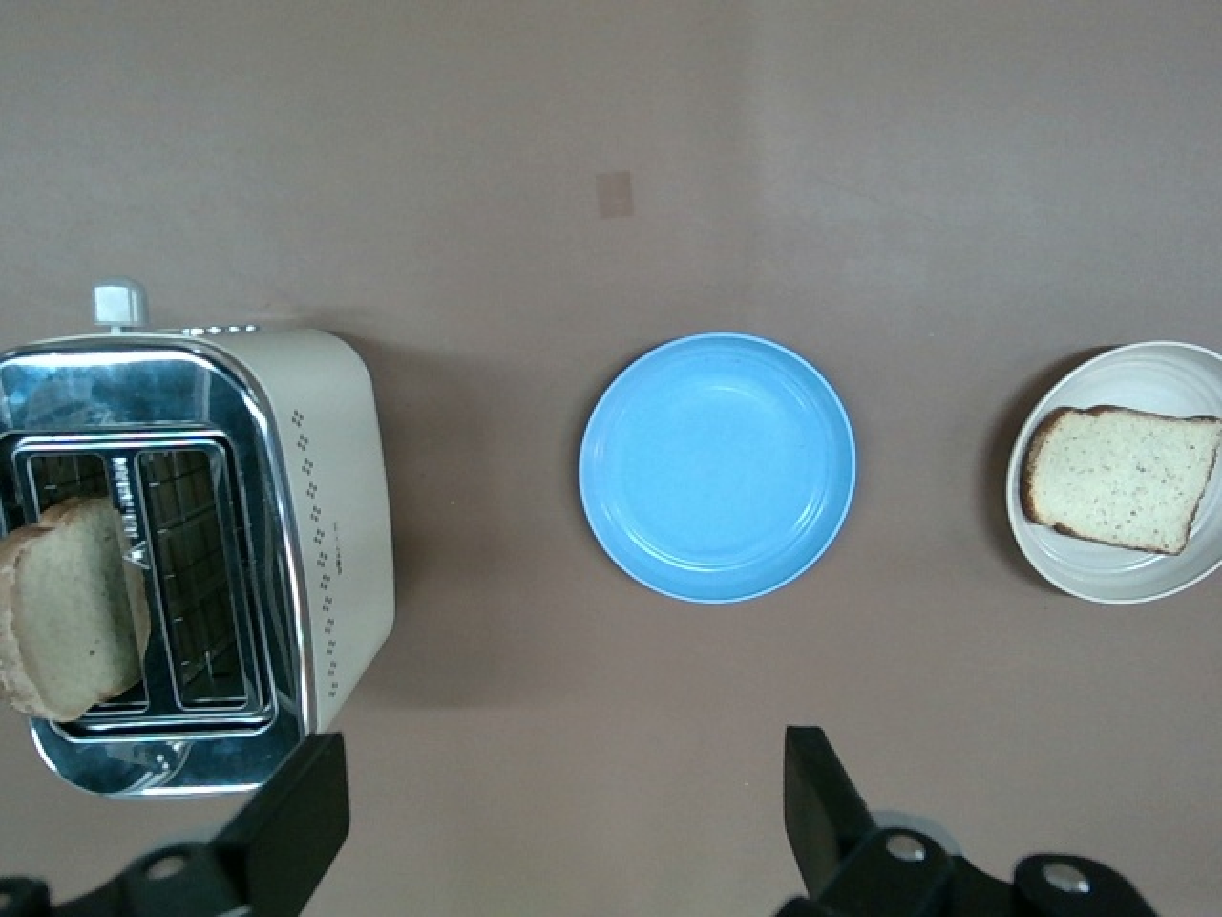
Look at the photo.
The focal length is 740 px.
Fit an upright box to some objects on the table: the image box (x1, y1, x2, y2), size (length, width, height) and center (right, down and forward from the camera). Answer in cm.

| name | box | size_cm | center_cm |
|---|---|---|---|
| blue plate | [579, 332, 855, 604] | [19.4, 19.2, 1.7] | [7.7, 0.9, 54.1] |

